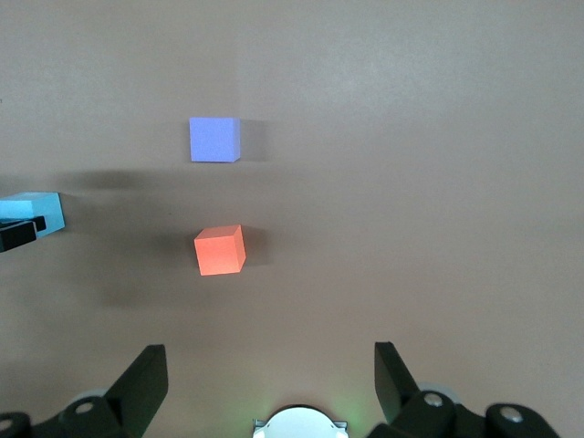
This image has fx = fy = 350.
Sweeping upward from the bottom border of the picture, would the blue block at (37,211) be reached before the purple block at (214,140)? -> yes
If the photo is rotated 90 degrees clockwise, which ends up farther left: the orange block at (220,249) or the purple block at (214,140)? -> the orange block
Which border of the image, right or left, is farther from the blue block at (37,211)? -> right
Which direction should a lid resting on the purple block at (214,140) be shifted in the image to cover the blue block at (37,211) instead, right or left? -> left
